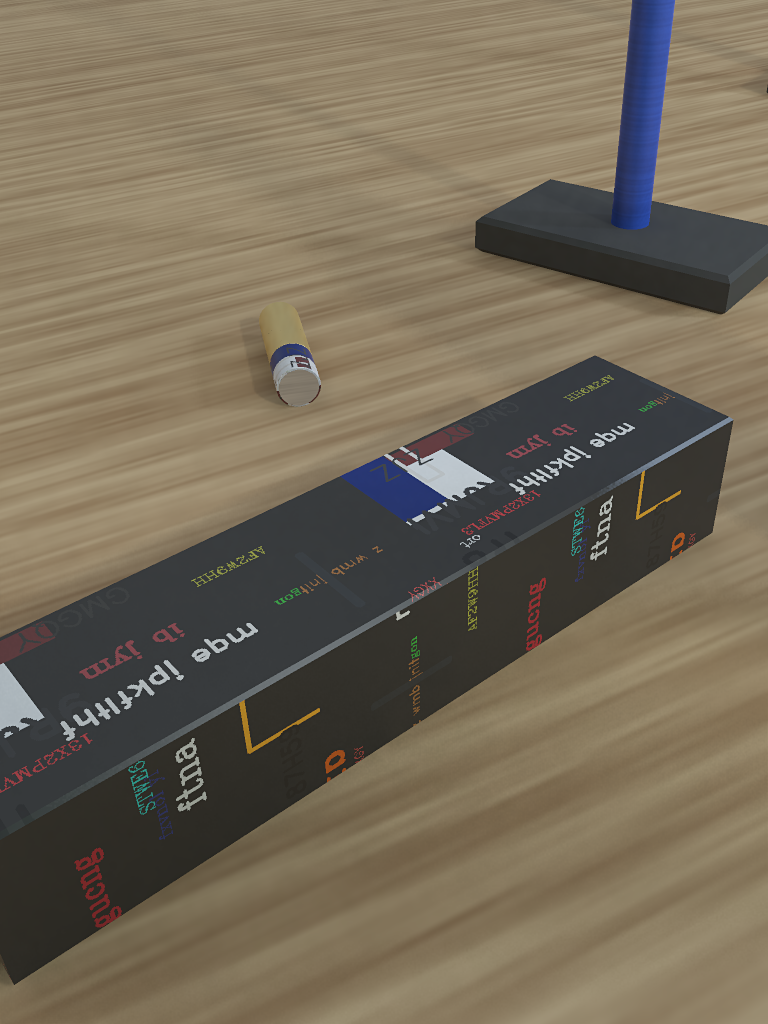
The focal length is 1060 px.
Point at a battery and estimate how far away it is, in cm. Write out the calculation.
Location: (289, 355)
Endpoints: (269, 360), (308, 347)
Size in pixels = √((308 - 269)² + (360 - 347)²) = 41 px
True size ≈ 1.3 cm
Depth = focal length · true size / size in pixels = 1060 · 1.3 / 41 = 33.6 cm
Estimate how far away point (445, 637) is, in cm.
22.1
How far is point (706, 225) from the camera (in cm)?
41.3
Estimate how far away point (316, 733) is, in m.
0.207
